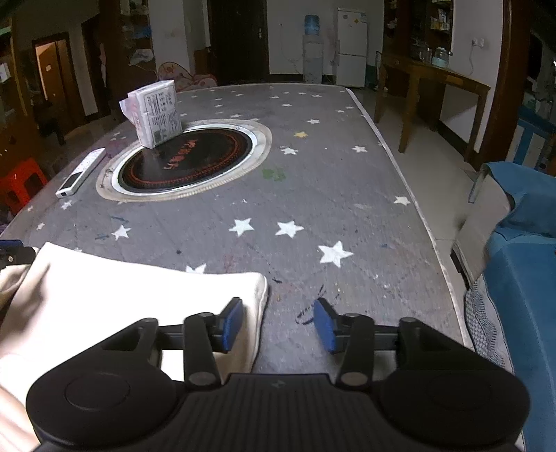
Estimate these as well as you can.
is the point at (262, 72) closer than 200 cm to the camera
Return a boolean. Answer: false
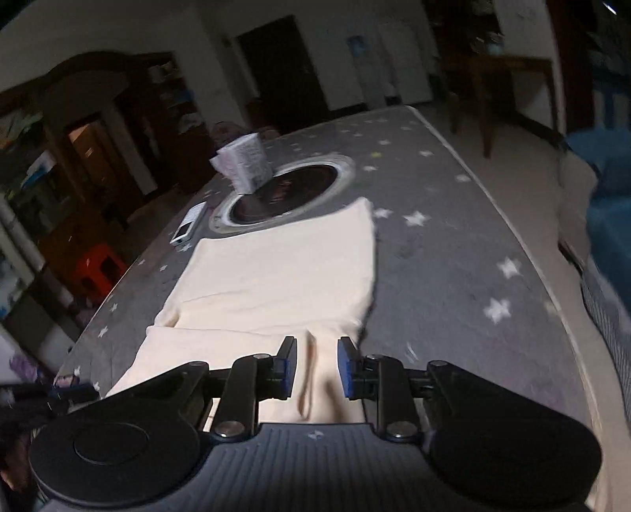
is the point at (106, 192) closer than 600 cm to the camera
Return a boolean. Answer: true
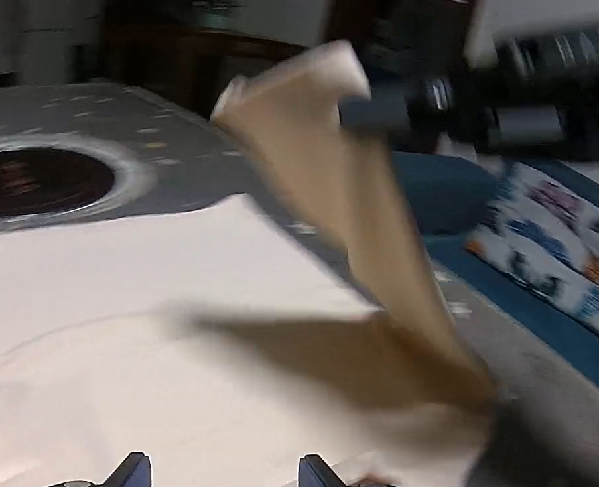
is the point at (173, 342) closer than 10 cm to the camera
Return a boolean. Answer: false
